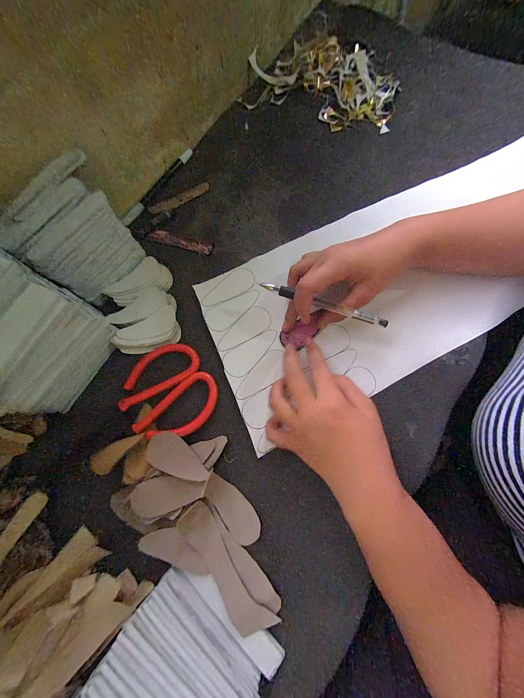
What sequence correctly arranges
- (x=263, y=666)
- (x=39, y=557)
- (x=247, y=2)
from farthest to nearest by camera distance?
(x=247, y=2), (x=39, y=557), (x=263, y=666)

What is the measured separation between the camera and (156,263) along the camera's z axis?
283mm

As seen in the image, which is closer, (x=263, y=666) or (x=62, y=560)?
(x=263, y=666)

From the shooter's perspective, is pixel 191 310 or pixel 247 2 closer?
pixel 191 310

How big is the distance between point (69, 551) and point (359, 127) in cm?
61.6

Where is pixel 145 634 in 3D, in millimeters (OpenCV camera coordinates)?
(-86, 210, 167)

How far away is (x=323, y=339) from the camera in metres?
0.259

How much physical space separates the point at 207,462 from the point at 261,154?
434mm

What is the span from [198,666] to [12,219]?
39.2 cm

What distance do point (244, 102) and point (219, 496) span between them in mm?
531

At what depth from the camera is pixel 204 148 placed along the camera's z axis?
33.2 cm

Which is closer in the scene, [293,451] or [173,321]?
[293,451]

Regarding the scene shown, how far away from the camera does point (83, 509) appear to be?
8.70 inches

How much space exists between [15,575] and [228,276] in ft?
1.152

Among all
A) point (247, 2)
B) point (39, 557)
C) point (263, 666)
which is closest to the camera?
point (263, 666)

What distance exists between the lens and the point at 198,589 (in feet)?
0.650

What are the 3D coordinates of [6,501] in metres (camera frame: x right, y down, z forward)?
(-0.242, 0.144, 0.215)

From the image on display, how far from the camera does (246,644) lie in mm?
187

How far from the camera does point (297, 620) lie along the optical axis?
192 millimetres

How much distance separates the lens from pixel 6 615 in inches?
7.54

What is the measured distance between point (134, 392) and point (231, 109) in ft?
1.387

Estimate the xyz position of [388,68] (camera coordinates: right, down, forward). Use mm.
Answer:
(186, -411, 333)

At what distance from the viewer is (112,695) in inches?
5.58
